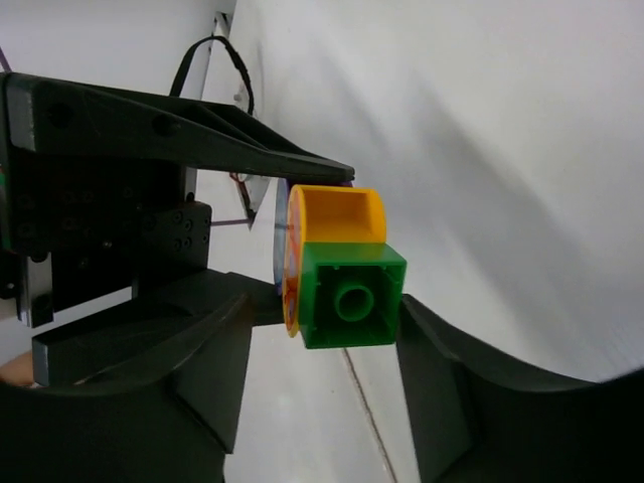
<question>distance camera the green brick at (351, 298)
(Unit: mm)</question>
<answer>132</answer>
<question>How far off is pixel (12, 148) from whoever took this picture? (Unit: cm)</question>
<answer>12.6</answer>
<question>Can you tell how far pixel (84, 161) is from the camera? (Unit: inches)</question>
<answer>5.8</answer>
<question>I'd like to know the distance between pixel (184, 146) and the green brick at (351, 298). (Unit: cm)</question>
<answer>8.6</answer>
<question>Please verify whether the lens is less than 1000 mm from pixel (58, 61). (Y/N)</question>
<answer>Y</answer>
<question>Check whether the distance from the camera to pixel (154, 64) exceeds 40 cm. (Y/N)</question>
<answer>Y</answer>
